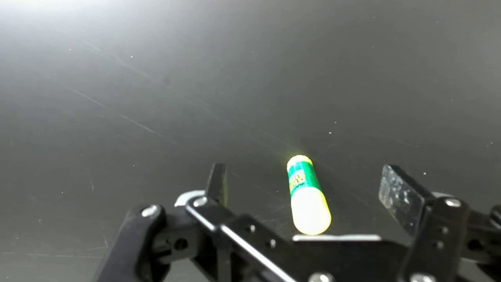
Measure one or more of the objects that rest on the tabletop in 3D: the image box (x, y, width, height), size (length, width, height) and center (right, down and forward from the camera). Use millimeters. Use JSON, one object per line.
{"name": "green yellow glue stick", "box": [287, 155, 44, 80], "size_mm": [31, 30, 114], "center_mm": [54, 44, 285]}

